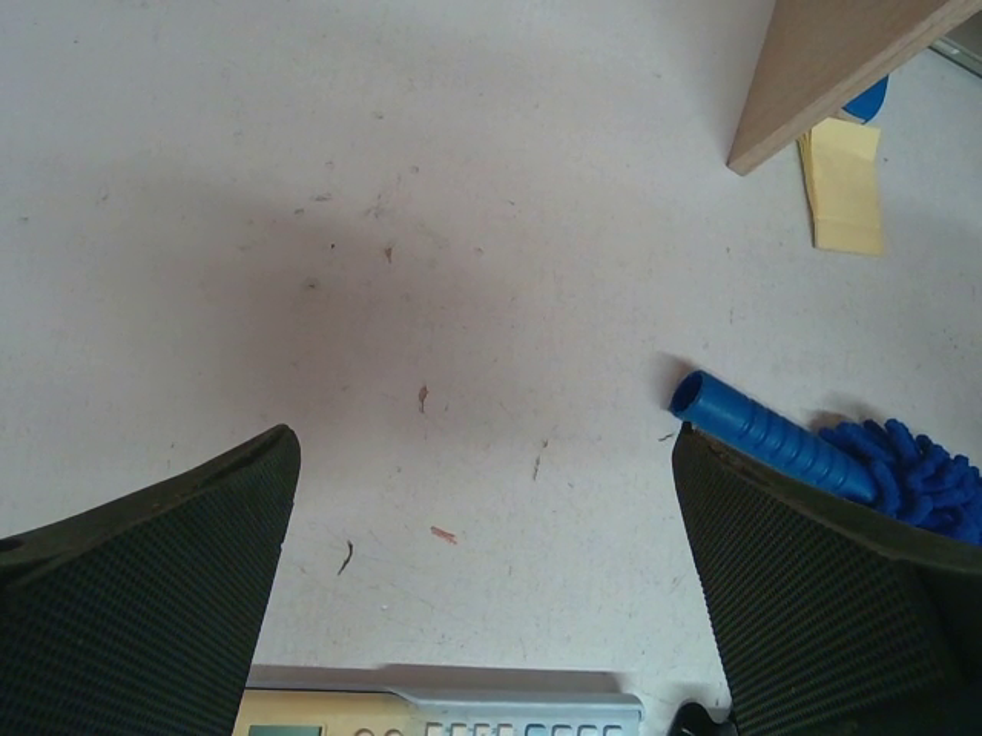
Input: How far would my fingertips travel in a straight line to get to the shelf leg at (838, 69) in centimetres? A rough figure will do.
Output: 24 cm.
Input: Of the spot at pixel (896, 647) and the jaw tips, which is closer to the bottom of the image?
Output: The spot at pixel (896, 647).
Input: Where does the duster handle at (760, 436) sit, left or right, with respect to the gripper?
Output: Right.
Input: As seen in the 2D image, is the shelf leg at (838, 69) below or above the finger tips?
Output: Above.
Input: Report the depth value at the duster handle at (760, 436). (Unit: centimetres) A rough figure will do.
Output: 27 cm.
